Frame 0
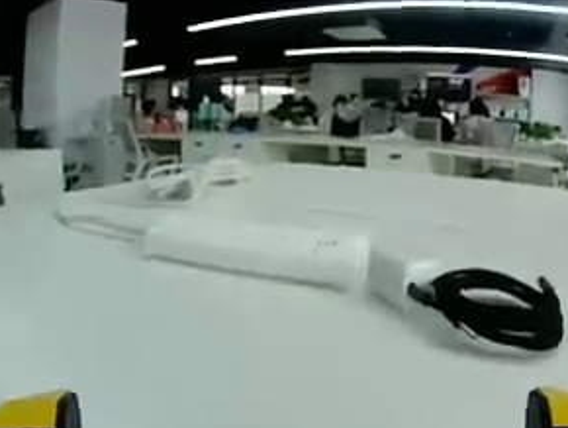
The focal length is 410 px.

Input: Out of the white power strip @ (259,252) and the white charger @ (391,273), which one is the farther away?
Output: The white power strip
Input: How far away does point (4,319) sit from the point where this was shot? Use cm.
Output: Roughly 26 centimeters
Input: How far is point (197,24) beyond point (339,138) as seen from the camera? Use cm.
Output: Roughly 208 centimeters
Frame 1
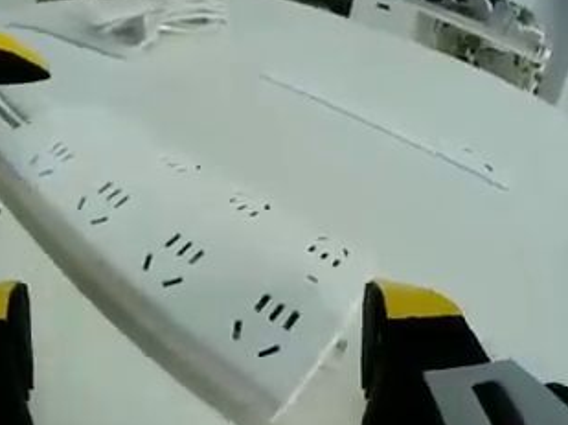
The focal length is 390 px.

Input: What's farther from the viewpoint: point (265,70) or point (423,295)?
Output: Point (265,70)
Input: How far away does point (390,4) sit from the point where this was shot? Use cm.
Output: Roughly 198 centimeters
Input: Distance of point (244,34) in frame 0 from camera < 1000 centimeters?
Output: Yep
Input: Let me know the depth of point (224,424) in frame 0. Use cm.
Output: Roughly 18 centimeters
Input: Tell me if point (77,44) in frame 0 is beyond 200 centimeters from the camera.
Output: Yep
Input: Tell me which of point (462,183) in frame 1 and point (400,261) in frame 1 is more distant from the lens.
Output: Point (462,183) in frame 1
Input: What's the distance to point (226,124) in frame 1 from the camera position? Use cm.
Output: Roughly 31 centimeters
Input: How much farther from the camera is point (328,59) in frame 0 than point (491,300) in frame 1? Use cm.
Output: 502 centimeters
